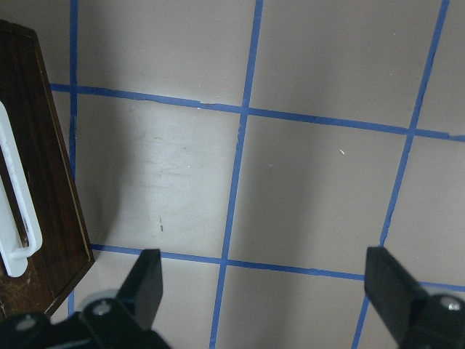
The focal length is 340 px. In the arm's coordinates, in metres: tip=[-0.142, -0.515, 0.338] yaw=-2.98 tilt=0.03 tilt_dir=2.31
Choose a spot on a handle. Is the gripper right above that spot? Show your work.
Handle: at (15, 254)
Spot straight below the gripper: (247, 146)
Gap right in the picture ≈ -0.239 m
Gap up in the picture ≈ -0.079 m
Picture right, in the arm's axes = (cos(yaw), sin(yaw)) = (cos(-2.98), sin(-2.98)) = (-0.987, -0.161)
Picture up, in the arm's axes = (-sin(yaw), cos(yaw)) = (0.161, -0.987)
Move = gap right × picture right + gap up × picture up = -0.239 × (-0.987, -0.161) + (-0.079) × (0.161, -0.987) = (0.223, 0.116) m
New position = tip + move = (-0.142, -0.515) + (0.223, 0.116) = (0.081, -0.399) m
Length of the move = √(0.223² + 0.116²) = 0.251 m
Lined up (within 0.02 m)? 0.251 ≥ 0.02, so no
